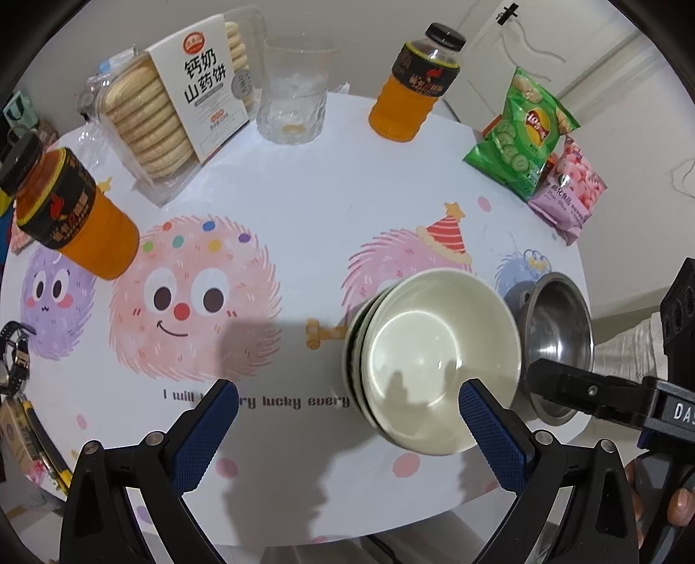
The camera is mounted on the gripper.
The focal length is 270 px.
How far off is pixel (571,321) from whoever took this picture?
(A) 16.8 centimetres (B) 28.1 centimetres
B
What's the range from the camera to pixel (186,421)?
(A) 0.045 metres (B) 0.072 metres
B
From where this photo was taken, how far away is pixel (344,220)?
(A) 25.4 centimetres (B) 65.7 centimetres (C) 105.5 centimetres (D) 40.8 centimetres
A
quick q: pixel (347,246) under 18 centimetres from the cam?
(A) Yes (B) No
B
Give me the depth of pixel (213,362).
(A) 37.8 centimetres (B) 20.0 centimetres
B
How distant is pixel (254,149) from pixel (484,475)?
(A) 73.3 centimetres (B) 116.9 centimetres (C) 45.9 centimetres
C
